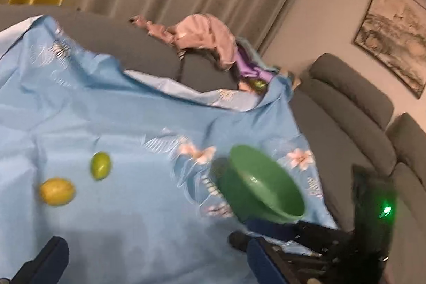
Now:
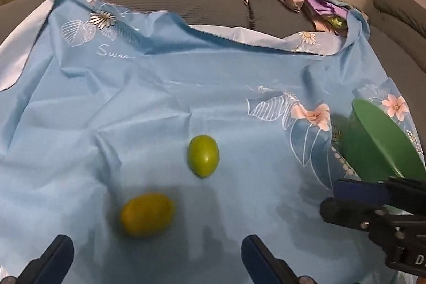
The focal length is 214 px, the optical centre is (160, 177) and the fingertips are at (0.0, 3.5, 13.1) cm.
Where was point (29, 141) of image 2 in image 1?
out of view
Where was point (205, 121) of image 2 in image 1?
[108, 144]
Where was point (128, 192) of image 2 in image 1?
[47, 178]
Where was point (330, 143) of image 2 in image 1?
[205, 174]
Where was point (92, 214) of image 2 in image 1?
[22, 184]
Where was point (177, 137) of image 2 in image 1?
[86, 151]
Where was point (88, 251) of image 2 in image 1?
[16, 207]
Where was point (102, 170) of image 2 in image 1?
[35, 160]
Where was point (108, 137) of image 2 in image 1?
[42, 141]
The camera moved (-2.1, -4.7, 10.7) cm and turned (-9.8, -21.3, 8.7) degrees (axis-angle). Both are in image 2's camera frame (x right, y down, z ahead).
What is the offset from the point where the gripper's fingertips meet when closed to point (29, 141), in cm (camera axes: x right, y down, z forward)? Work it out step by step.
Match in image 1: out of view, so can't triangulate
Depth ≈ 21.5 cm
Right of the camera ≈ -15.5 cm
Down from the camera ≈ -4.3 cm
From the fingertips = (right, down, depth) − fingertips = (-15.5, -4.3, 21.5) − (0.0, 3.5, 13.1) = (-15.5, -7.8, 8.4) cm
Between the fingers? no
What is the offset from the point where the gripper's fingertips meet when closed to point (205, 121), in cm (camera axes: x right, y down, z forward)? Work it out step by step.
Match in image 1: (108, 144)
Lens distortion: too large to triangulate
Depth ≈ 24.0 cm
Right of the camera ≈ 5.2 cm
Down from the camera ≈ -6.5 cm
From the fingertips = (right, down, depth) − fingertips = (5.2, -6.5, 24.0) − (0.0, 3.5, 13.1) = (5.2, -10.0, 10.9) cm
Between the fingers? no
